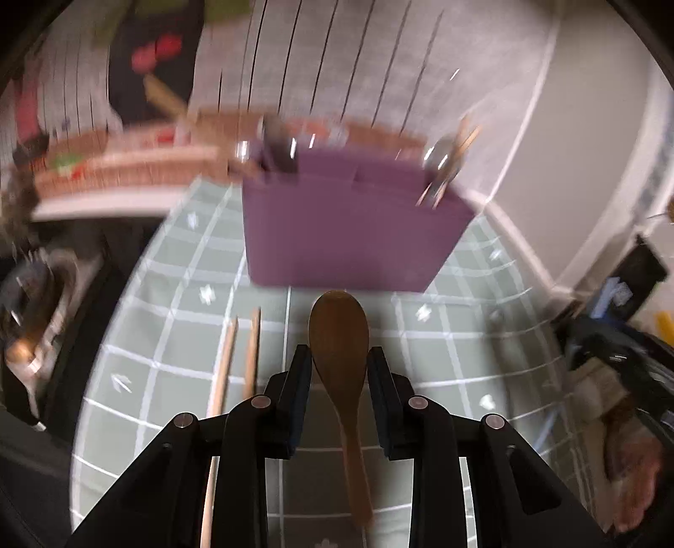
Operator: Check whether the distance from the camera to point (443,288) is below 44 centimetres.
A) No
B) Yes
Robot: B) Yes
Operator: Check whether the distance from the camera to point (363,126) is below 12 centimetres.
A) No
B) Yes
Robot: A) No
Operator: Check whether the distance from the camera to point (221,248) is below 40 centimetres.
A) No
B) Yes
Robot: B) Yes
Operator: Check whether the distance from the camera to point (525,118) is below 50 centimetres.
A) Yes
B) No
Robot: A) Yes
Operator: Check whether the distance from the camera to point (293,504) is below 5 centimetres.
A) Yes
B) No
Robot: B) No
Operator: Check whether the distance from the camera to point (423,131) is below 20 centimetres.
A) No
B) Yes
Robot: A) No
